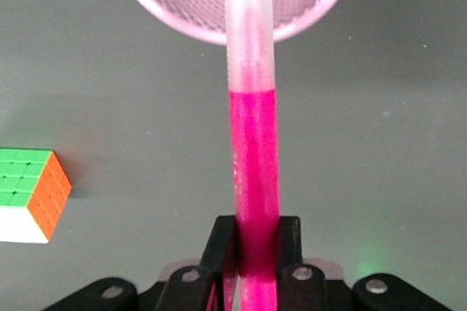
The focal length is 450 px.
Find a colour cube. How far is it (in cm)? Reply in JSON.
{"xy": [12, 197], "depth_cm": 35.9}
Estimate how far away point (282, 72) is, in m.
0.32
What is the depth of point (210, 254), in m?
0.13
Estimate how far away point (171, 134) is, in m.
0.38
